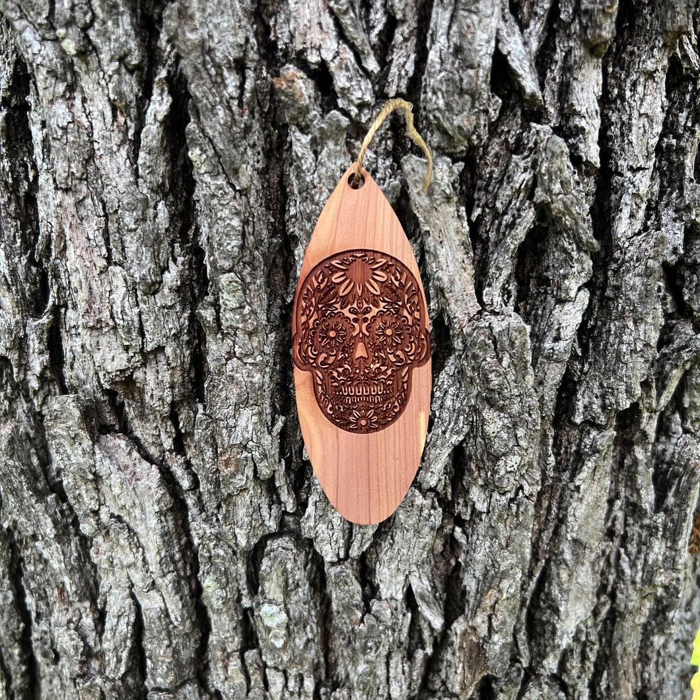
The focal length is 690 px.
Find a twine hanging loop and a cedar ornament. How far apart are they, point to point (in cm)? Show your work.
Twine hanging loop: pixel (409, 132), depth ≈ 21.2 cm
Cedar ornament: pixel (362, 348), depth ≈ 22.2 cm
Difference across the image ≈ 6.8 cm
Depth difference = 22.2 - 21.2 = 1.0 cm
Distance = √(difference across the image² + depth difference²) = √(6.8² + 1.0²) = 6.9 cm
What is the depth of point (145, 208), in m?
0.219
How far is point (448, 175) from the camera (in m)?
0.219
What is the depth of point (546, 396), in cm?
23.5
